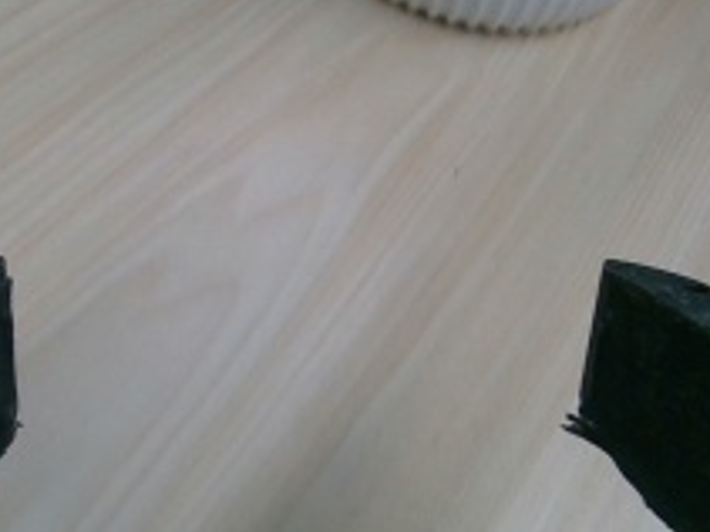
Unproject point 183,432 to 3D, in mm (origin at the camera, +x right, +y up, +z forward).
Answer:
(-42, -41, 175)

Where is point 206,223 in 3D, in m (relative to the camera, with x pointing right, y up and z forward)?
(-0.044, 0.012, 0.210)

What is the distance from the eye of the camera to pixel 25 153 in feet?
0.70

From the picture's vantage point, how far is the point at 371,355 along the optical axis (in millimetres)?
195

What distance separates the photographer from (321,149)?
9.12 inches

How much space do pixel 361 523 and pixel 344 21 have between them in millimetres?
177

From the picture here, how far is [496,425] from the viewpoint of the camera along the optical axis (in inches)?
7.50

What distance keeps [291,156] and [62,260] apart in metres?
0.08

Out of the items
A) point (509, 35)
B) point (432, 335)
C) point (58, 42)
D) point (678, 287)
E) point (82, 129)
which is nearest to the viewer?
point (678, 287)

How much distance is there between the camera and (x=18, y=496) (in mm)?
160

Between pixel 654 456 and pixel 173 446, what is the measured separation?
0.372 feet

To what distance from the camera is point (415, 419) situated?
0.19 m

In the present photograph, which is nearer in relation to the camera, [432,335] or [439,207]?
[432,335]

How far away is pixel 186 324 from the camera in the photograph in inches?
7.51

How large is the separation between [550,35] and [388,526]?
0.623 ft

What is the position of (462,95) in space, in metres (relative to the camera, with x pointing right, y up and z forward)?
(0.035, 0.058, 0.255)

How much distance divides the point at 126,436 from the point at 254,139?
103 millimetres

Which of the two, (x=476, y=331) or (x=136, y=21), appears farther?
(x=136, y=21)

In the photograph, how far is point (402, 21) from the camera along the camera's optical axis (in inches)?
10.71

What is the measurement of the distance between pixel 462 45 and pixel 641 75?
0.204ft

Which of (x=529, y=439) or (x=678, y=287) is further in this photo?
(x=529, y=439)

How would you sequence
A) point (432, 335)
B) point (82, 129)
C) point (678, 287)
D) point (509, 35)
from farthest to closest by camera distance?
point (509, 35)
point (82, 129)
point (432, 335)
point (678, 287)

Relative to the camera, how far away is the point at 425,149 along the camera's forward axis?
239 millimetres
